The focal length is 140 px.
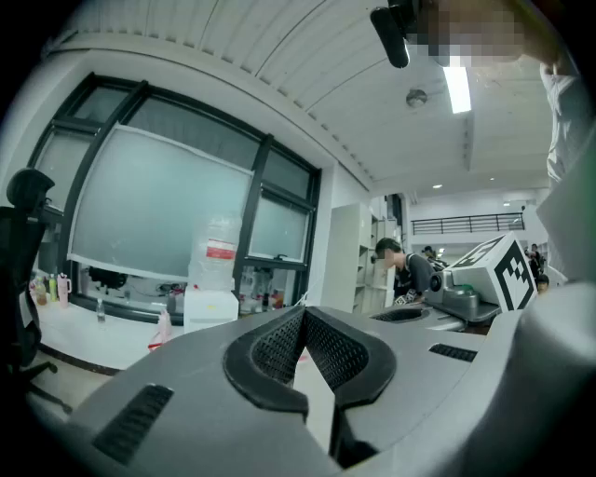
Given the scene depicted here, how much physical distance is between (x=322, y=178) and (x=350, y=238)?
43.19 inches

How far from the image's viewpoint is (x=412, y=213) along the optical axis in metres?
5.289

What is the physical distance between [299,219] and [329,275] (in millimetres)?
820

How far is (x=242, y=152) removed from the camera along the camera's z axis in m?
1.450

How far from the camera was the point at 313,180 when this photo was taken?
2128 mm

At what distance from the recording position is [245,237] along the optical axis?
52.33 inches

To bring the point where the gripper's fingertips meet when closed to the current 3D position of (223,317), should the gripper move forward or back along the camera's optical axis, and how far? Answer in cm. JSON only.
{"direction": "forward", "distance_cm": 56.4}

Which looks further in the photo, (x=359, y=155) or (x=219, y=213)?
(x=359, y=155)

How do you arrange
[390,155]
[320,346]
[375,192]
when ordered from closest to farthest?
[320,346]
[390,155]
[375,192]

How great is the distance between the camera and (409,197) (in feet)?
17.875

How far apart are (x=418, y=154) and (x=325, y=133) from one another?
1.461 m

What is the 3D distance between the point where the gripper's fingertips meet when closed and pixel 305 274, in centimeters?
179.9

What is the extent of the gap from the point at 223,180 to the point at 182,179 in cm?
38.6

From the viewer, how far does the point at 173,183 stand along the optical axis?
3.159 ft

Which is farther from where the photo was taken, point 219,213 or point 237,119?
point 237,119

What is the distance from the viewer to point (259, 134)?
58.80 inches

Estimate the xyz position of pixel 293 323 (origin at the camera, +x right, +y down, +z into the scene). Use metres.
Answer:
(-0.004, 0.064, 0.095)

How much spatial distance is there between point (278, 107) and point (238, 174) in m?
0.894

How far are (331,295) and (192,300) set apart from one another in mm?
1328

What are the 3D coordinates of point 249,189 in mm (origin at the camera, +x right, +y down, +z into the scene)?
(-541, -511, 1414)

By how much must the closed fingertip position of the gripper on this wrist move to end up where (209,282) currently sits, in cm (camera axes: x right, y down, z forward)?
(-52.0, 20.3, 58.6)

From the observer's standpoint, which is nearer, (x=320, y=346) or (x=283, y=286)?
(x=320, y=346)

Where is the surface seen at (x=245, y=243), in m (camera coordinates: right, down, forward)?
(-0.532, 0.061, 1.323)

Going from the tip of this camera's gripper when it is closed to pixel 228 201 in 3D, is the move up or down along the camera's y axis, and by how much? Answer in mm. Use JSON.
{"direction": "up", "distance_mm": 413}

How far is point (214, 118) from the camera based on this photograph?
118.1cm

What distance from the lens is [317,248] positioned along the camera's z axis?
182.5 centimetres

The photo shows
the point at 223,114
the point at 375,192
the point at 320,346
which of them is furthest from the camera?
the point at 375,192
